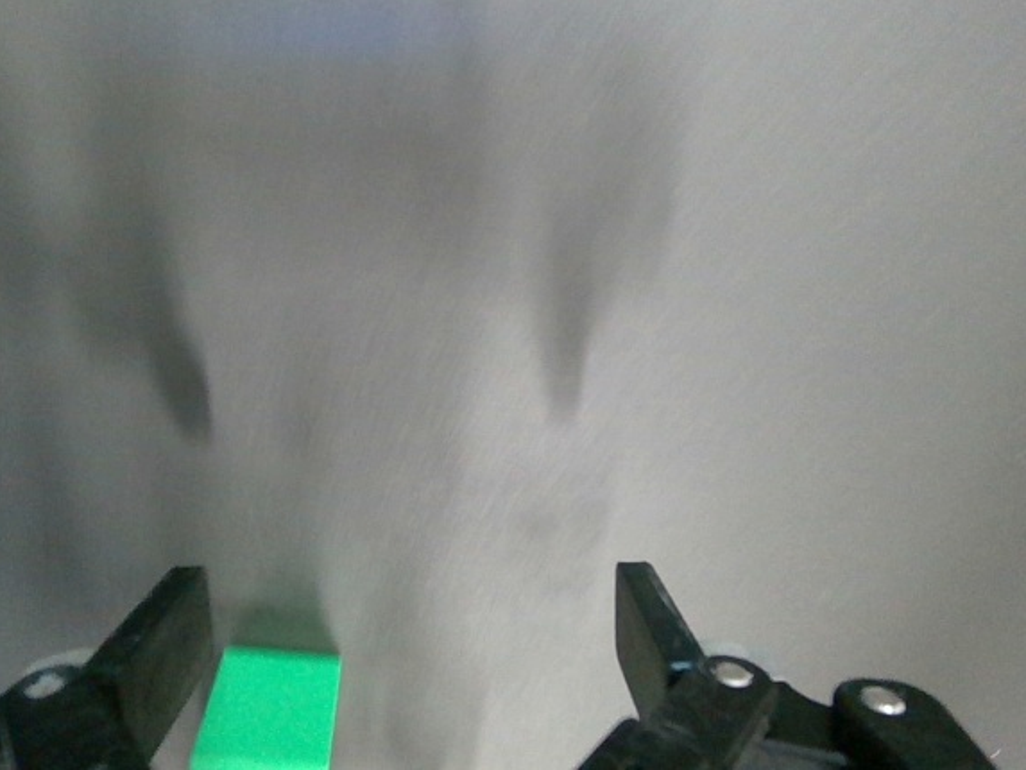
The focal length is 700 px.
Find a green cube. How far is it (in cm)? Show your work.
Pixel: (271, 706)
Edges: (208, 706), (334, 720)
Apparent span = √((334 − 208)² + (720 − 706)²) = 127 px
Physical span ≈ 3.4 cm
Distance from the camera = focal length × physical span ÷ apparent span = 700 × 3.4 ÷ 127 = 18.7 cm
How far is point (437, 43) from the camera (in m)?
0.137
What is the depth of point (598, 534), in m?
0.190
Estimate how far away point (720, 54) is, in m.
0.140
